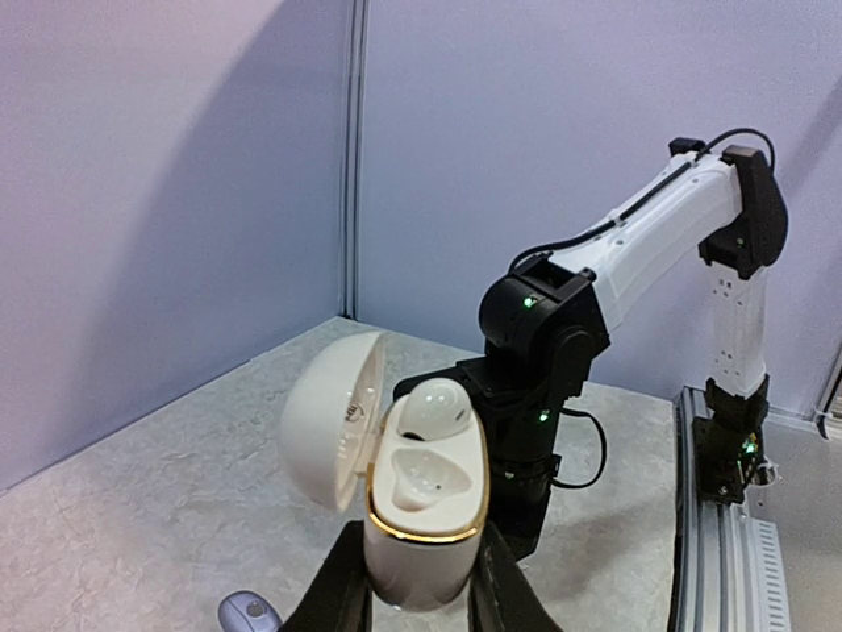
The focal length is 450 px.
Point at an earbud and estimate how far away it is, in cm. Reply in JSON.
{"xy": [437, 411], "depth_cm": 7.9}
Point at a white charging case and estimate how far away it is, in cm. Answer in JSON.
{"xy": [428, 487], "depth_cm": 7.1}
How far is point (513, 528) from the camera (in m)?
0.328
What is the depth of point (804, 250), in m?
0.553
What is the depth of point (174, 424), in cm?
56.0
